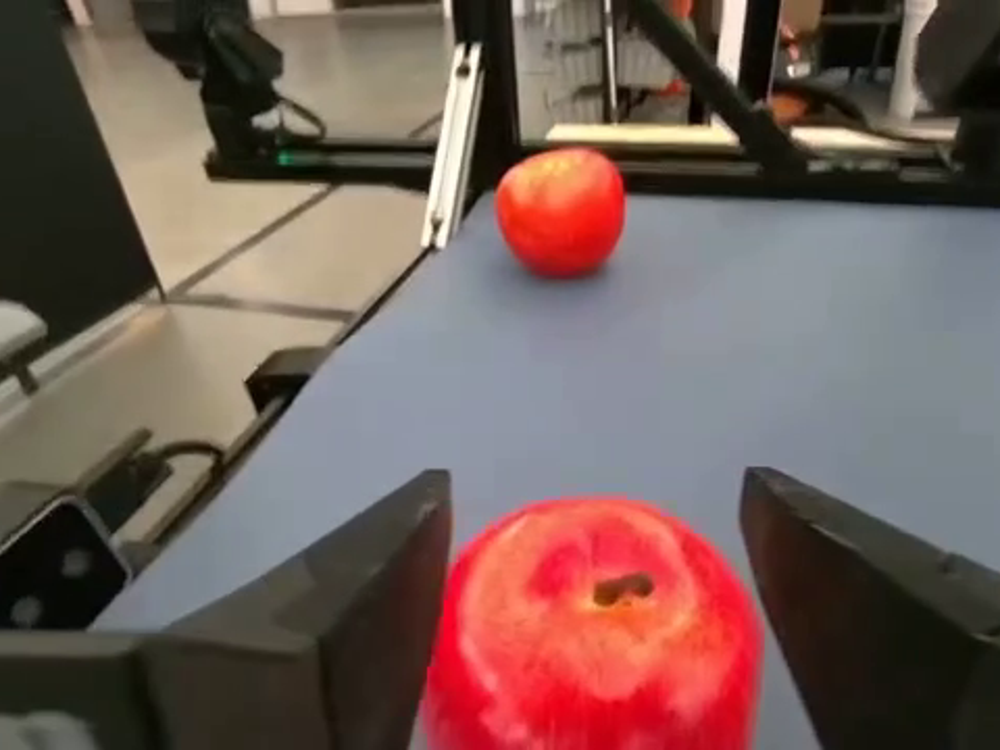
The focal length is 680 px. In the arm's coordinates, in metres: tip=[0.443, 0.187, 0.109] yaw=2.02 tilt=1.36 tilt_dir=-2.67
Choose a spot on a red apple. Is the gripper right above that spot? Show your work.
Red apple: pixel (598, 657)
Going straight down, the gripper lands at: (604, 614)
Error right in the image ≈ -0.002 m
Error up in the image ≈ -0.008 m
Image right, in the arm's axes = (cos(yaw), sin(yaw)) = (cos(2.02), sin(2.02)) = (-0.434, 0.901)
Image up, in the arm's axes = (-sin(yaw), cos(yaw)) = (-0.901, -0.434)
Move = error right × image right + error up × image up = -0.002 × (-0.434, 0.901) + (-0.008) × (-0.901, -0.434) = (0.008, 0.002) m
New position = tip + move = (0.443, 0.187) + (0.008, 0.002) = (0.451, 0.189) m
Length of the move = √(0.008² + 0.002²) = 0.008 m
Lined up (within 0.02 m)? 0.008 < 0.02, so yes
